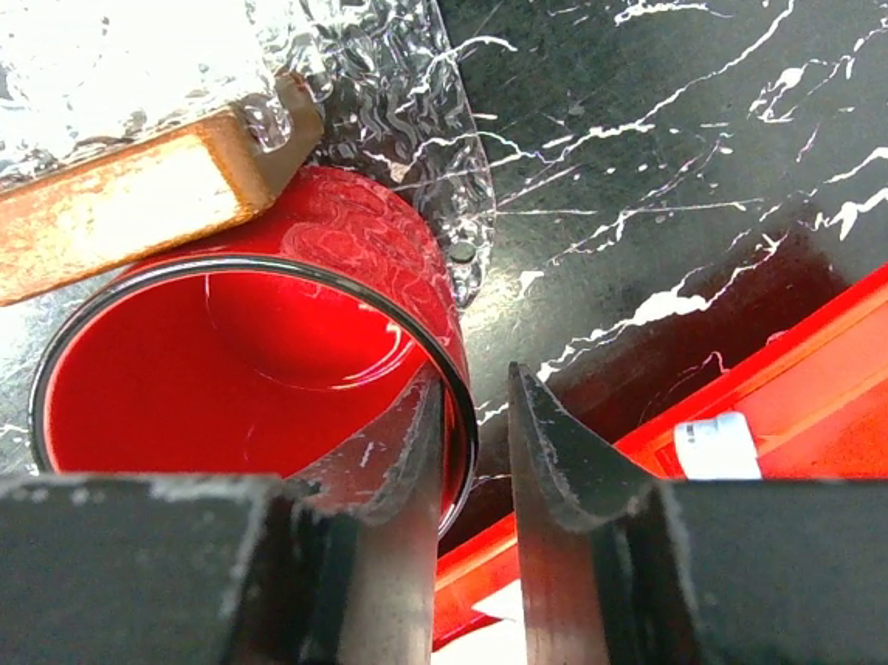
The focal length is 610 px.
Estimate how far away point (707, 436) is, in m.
0.18
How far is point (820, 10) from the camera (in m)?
0.18
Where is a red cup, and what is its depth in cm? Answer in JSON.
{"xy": [254, 343], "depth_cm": 19.1}
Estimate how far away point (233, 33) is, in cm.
10.6
